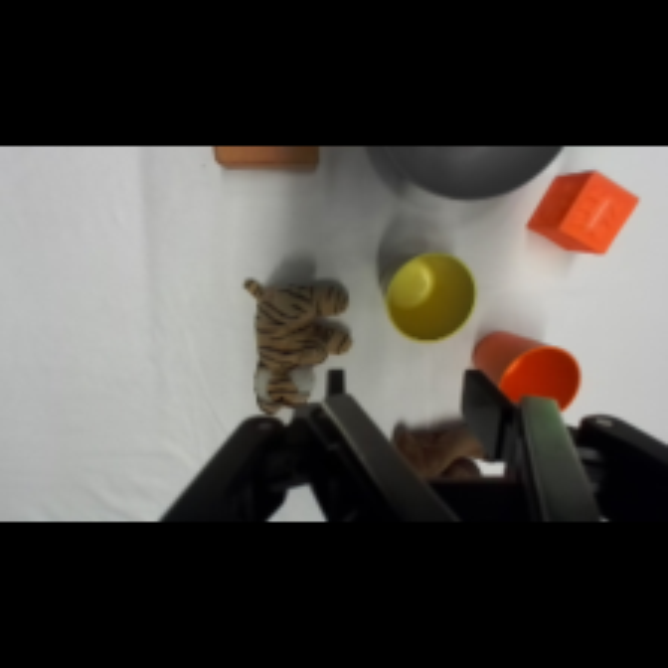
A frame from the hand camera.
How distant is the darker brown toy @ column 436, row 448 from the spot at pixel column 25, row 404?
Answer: I get 46.9 cm.
